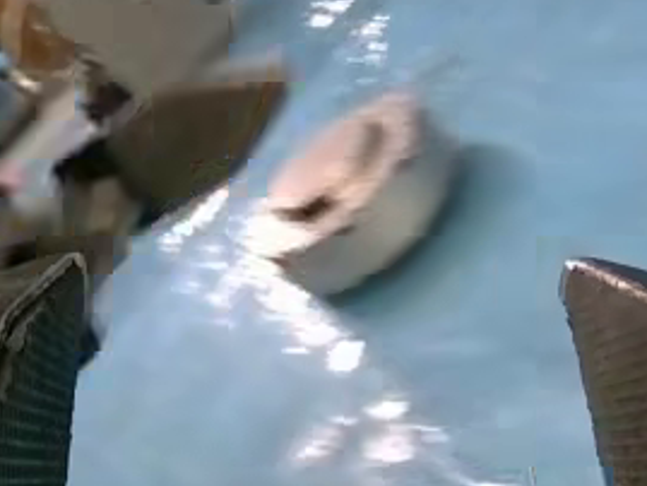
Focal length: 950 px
Q1. Estimate how far from the lens the surface at (424, 390) is. Roughly is fine.
A1. 12 in

Q2. Depth estimate for the surface at (54, 436), please. Roughly is fine.
A2. 3 in

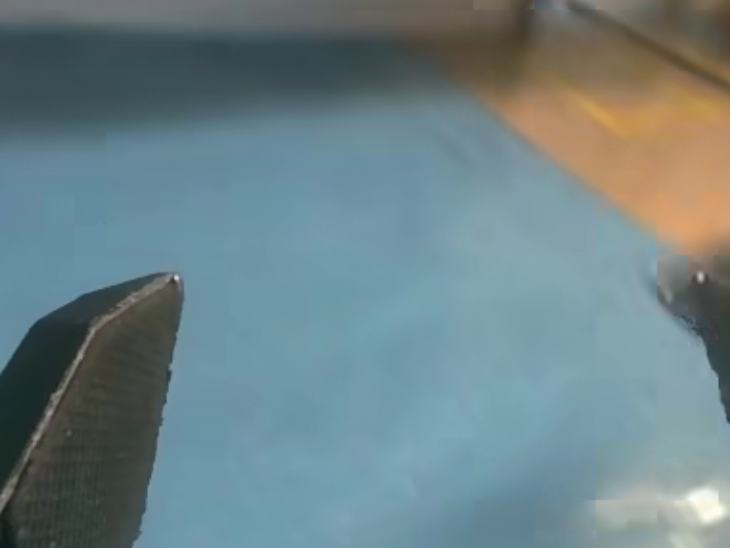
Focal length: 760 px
Q3. Estimate how far from the lens the surface at (328, 497) is. Roughly is fine.
A3. 10 in

Q4. Depth estimate for the surface at (357, 347), please. Roughly is fine.
A4. 13 in

